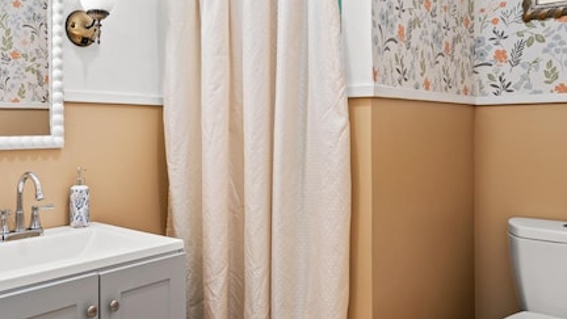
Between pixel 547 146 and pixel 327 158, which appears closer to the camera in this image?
pixel 327 158

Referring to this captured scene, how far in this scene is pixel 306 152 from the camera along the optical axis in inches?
70.5

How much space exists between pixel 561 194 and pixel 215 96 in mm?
1462

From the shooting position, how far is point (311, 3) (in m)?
1.72

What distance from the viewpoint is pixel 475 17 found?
245 cm

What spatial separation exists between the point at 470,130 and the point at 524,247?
1.83 feet

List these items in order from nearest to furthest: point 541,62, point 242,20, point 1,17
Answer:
1. point 1,17
2. point 242,20
3. point 541,62

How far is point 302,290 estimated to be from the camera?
183cm

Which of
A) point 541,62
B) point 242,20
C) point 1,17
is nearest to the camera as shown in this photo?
point 1,17

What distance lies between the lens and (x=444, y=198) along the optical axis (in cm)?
221

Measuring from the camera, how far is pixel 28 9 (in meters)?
1.67

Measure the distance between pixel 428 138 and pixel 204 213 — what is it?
2.95ft

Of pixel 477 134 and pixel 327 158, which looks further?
pixel 477 134

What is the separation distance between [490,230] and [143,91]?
1622mm

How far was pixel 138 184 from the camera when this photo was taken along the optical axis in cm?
205

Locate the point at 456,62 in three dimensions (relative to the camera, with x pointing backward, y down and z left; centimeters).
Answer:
(-230, -41, -72)

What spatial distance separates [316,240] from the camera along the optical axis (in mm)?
1763

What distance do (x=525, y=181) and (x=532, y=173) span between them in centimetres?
4

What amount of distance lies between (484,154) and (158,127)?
4.74 ft

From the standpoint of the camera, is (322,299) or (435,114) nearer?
(322,299)

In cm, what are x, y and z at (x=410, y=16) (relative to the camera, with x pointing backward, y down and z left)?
(-193, -51, -45)

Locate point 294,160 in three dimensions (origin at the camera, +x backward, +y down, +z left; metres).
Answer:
(-1.82, 0.00, -0.04)

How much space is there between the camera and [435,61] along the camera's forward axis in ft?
6.96
